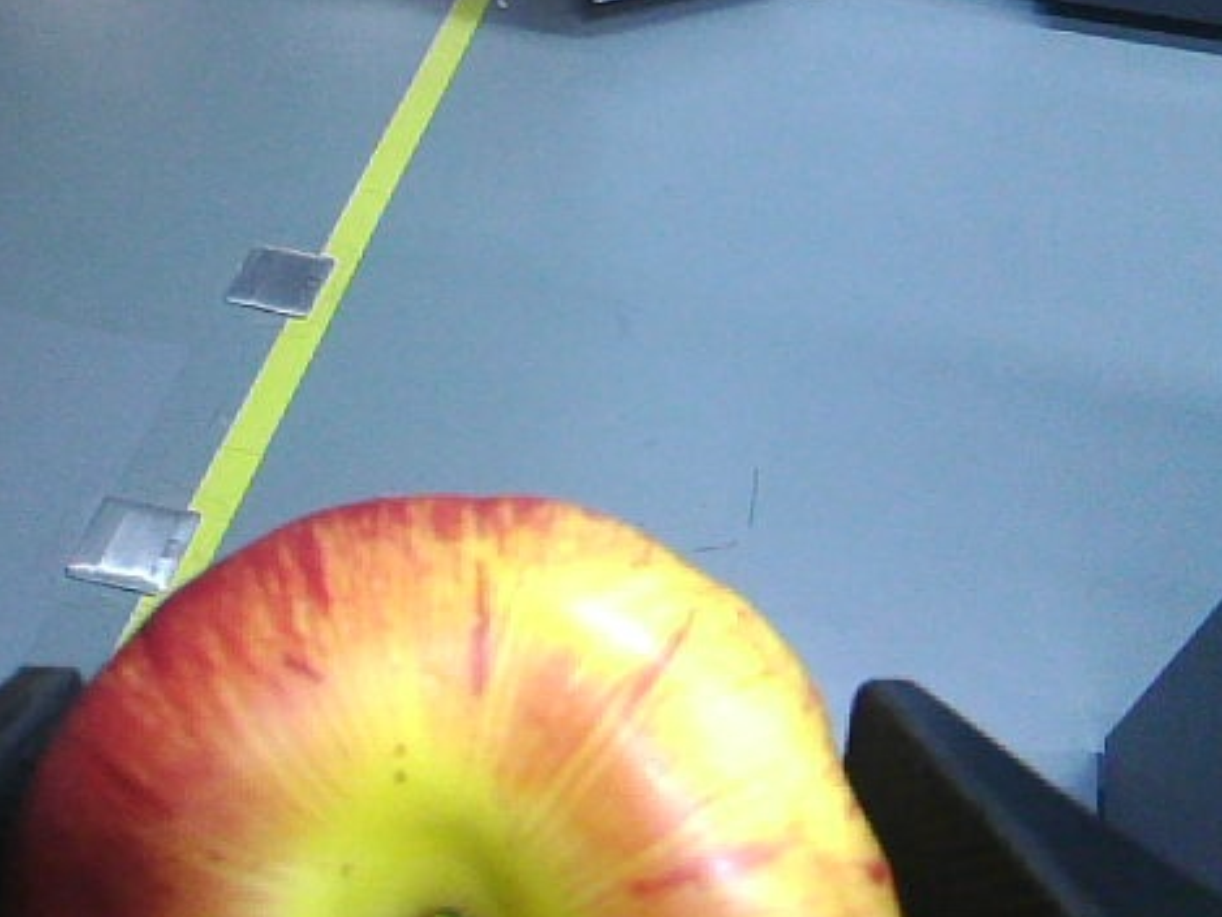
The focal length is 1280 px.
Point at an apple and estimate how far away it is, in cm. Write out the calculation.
Pixel: (457, 811)
Edge pixels: (24, 804), (855, 804)
Size in the image = 855 - 24 = 831 px
Physical size: about 6.7 cm
Depth = focal length * physical size / size in the image = 1280 * 6.7 / 831 = 10.3 cm
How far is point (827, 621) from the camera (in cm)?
138.8
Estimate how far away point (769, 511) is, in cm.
147.9
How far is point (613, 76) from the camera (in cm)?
199.7
